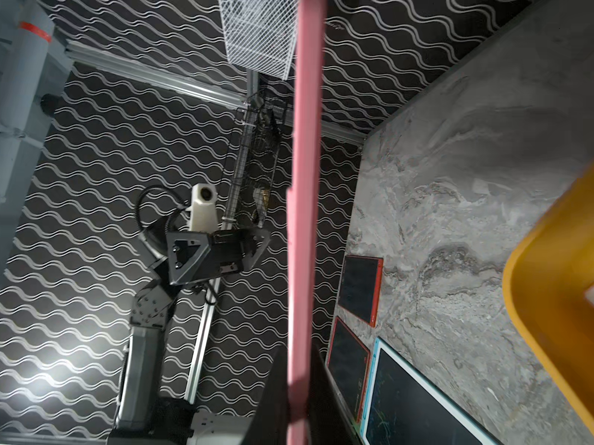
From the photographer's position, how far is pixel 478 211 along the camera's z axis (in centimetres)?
36.1

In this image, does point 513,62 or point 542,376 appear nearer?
point 542,376

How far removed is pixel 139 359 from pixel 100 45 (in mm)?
805

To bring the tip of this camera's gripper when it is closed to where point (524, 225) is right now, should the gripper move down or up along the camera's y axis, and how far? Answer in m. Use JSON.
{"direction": "up", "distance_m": 0.046}

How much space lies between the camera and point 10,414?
703mm

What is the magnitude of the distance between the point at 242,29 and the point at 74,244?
76.4 cm

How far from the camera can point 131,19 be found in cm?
58.2

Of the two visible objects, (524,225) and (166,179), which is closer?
(524,225)

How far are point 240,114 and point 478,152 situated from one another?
2.291 feet

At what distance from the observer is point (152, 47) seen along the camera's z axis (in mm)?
666

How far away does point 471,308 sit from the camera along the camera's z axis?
0.342 meters

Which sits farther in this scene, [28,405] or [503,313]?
[28,405]

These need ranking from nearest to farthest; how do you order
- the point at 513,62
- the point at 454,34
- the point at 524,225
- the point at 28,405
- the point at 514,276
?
the point at 514,276, the point at 524,225, the point at 513,62, the point at 454,34, the point at 28,405

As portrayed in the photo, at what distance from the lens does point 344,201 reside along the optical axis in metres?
0.890

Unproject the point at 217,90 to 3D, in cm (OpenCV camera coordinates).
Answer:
(-25.1, -38.9, 78.4)

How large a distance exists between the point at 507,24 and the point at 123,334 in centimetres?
110.3

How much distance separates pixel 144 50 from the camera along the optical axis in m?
0.687

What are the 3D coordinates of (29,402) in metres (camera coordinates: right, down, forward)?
(-0.745, 0.470, 0.711)

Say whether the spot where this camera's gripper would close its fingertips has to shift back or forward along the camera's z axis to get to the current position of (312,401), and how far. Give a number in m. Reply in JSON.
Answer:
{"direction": "back", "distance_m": 0.025}

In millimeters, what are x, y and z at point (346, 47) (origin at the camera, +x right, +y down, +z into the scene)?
(108, -352, 531)

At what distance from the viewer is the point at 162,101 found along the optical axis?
799mm

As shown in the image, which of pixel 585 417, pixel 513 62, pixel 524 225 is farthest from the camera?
pixel 513 62

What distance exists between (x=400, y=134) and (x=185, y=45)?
0.585 m

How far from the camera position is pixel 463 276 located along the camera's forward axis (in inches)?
14.34

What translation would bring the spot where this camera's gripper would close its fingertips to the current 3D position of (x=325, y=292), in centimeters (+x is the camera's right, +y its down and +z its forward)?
(9.7, 17.7, 77.0)

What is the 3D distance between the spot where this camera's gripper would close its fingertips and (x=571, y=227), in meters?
0.267

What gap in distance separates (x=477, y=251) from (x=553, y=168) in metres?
0.125
